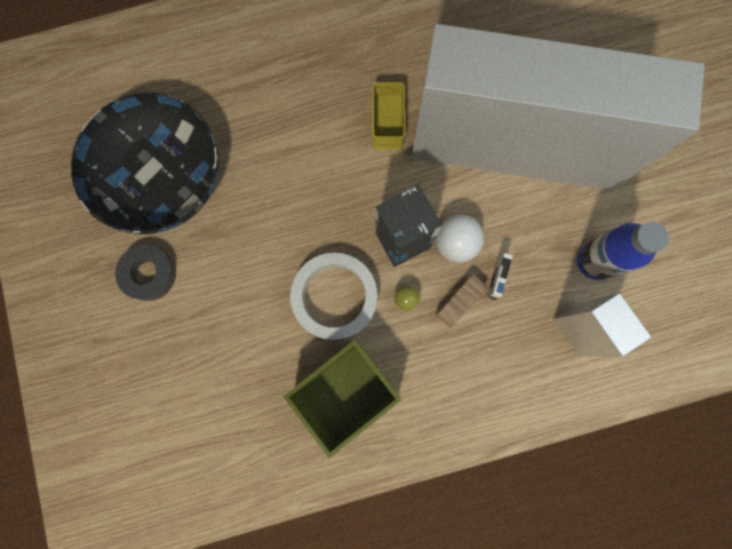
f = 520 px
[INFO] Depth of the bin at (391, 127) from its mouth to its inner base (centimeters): 3 cm
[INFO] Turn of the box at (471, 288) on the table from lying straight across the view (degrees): 48°
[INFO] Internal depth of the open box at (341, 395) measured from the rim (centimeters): 7 cm
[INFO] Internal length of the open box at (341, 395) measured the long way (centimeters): 9 cm
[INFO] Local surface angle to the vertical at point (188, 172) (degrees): 90°
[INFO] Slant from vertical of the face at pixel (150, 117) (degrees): 49°
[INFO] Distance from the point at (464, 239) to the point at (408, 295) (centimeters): 9 cm
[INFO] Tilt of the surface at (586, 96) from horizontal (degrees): 0°
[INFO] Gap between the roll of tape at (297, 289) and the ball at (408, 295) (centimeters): 2 cm
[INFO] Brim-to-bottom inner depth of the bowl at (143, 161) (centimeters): 4 cm
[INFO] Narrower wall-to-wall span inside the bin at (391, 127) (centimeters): 4 cm
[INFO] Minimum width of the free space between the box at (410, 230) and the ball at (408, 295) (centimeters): 3 cm
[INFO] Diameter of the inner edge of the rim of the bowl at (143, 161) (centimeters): 17 cm
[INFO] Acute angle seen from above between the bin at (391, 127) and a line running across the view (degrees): 90°
